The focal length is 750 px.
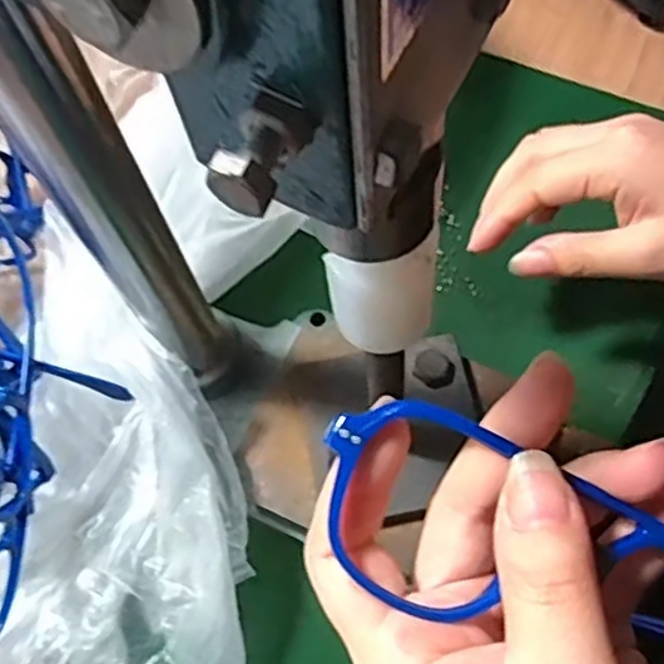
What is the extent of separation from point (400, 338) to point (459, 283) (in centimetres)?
20.0

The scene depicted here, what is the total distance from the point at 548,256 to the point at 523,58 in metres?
0.199

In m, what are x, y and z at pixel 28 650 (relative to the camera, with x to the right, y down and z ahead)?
(-0.139, 0.146, 0.328)

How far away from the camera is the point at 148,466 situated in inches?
13.78

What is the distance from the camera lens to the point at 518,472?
0.160 m

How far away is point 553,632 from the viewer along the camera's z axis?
0.144m

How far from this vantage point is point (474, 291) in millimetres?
412

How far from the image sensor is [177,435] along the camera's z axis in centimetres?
32.3

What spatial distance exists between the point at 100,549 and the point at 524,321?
24.3 cm

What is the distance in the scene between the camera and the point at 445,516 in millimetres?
178

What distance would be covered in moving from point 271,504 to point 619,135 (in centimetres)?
21.1

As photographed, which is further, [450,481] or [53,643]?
[53,643]

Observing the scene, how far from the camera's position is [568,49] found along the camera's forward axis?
472mm

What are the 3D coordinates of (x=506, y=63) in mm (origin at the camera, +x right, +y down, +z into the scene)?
(105, -156, 474)

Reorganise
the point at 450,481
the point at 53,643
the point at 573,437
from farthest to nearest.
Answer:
the point at 573,437 > the point at 53,643 > the point at 450,481

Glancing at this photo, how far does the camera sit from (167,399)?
1.060 feet

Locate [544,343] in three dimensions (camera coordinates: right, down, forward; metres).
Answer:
(0.112, 0.008, 0.396)

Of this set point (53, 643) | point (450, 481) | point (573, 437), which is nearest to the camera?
point (450, 481)

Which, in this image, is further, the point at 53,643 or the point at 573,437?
the point at 573,437

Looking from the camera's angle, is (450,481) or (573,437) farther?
(573,437)

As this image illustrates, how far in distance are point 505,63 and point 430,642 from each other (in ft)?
1.300

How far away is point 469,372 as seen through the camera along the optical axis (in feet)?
1.169
